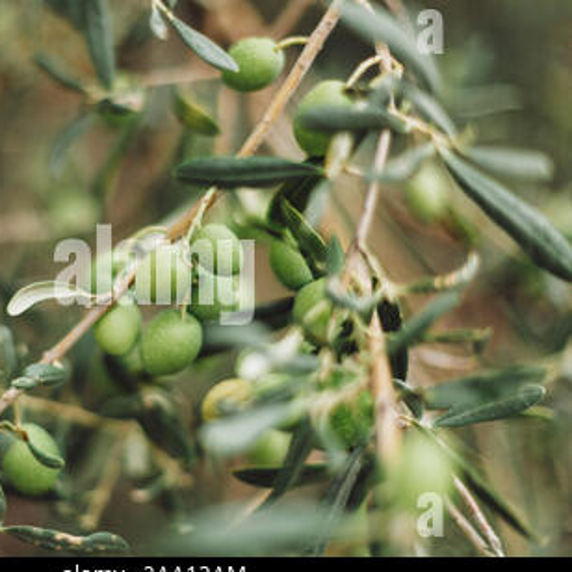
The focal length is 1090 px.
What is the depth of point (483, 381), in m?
0.295
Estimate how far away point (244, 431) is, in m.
0.272
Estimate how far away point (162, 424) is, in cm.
43.3
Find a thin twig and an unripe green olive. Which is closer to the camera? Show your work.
Thin twig: at (480, 519), depth ≈ 32.0 cm
Unripe green olive: at (418, 472), depth ≈ 27.2 cm
Compare the depths: 27.2 < 32.0
Closer to the camera: unripe green olive
